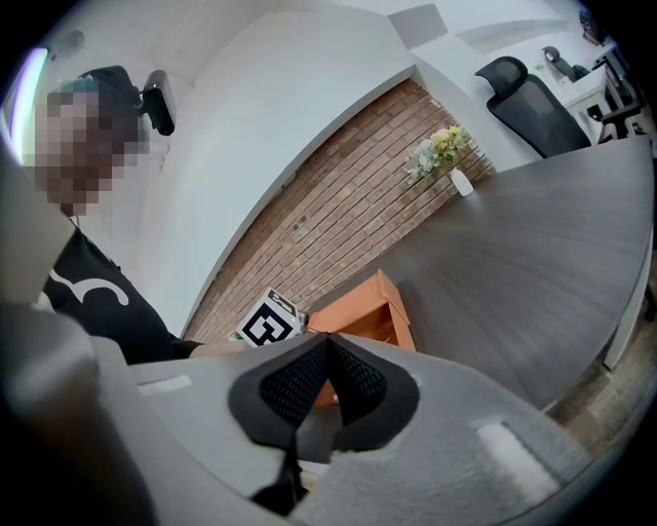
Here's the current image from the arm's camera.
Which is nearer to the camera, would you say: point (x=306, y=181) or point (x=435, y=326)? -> Point (x=435, y=326).
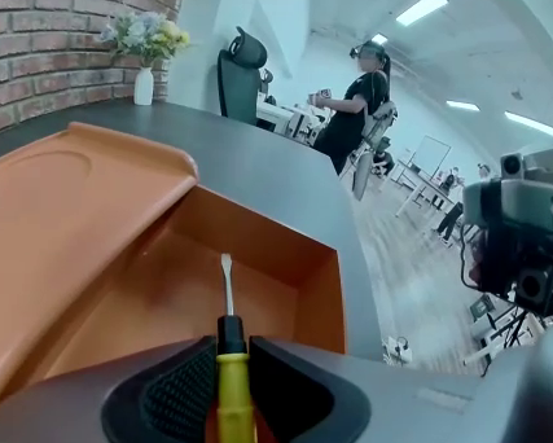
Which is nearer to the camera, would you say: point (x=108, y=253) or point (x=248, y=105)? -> Point (x=108, y=253).
